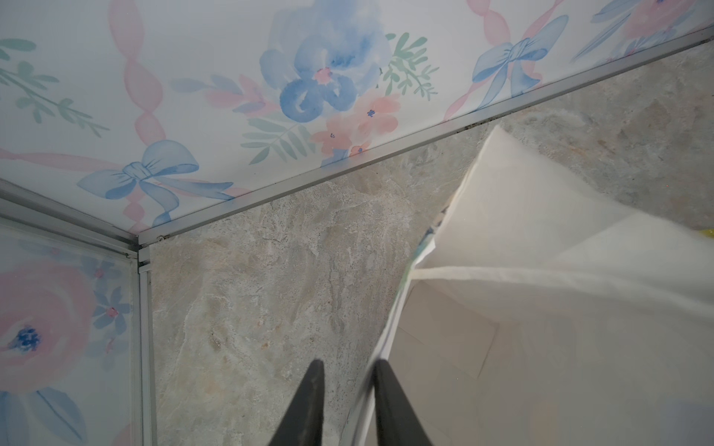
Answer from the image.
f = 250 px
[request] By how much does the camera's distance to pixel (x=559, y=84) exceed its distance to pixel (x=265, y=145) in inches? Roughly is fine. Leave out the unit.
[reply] 3
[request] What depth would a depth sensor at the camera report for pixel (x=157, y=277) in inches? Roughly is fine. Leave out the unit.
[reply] 15
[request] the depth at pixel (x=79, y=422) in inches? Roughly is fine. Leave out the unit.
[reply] 12
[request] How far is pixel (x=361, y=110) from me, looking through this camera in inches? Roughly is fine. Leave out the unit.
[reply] 15
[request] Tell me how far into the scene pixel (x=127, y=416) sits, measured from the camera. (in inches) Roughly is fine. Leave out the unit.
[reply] 14
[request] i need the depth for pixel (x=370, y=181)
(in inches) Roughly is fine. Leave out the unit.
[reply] 16
